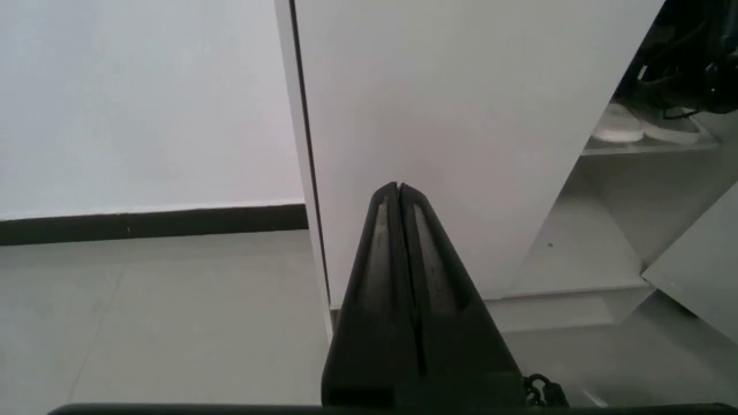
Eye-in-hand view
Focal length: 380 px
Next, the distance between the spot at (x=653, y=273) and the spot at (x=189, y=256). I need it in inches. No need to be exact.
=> 27 in
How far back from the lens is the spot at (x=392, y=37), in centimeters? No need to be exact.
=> 22 cm
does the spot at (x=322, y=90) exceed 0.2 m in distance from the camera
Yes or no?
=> Yes
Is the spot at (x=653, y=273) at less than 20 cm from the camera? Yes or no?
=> No
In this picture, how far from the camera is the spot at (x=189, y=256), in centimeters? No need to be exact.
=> 64 cm
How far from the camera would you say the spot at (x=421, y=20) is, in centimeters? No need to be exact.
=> 22 cm
